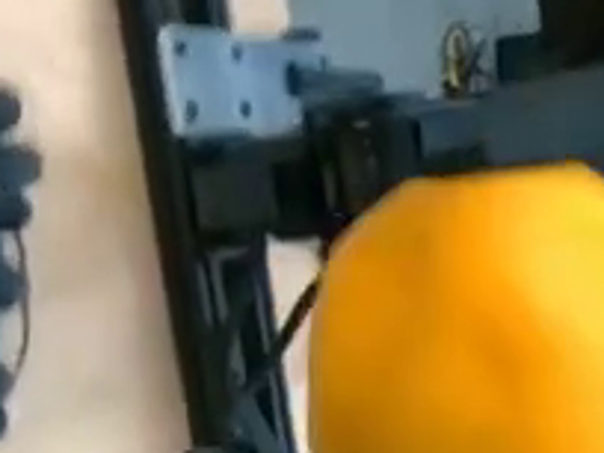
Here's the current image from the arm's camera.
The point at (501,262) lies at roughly 11.0 centimeters from the camera.
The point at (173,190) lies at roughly 49.1 centimeters from the camera.
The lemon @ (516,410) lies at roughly 10.2 centimeters from the camera.
